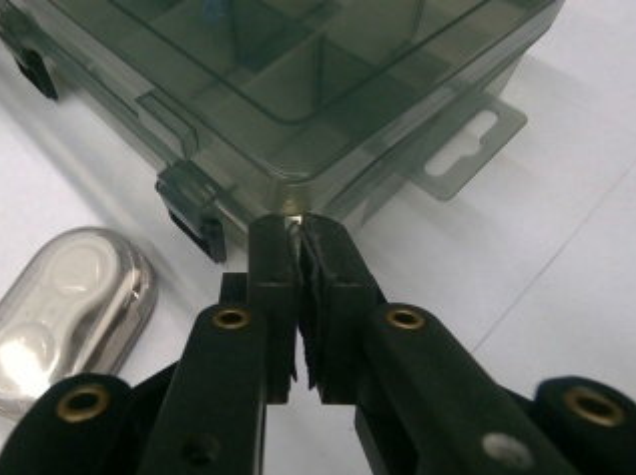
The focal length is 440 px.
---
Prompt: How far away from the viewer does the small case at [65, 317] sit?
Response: Approximately 13.2 centimetres.

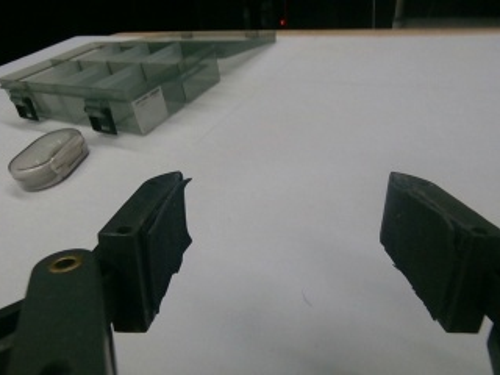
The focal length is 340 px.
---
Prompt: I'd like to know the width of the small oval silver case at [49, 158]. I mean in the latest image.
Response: Approximately 5.8 centimetres.

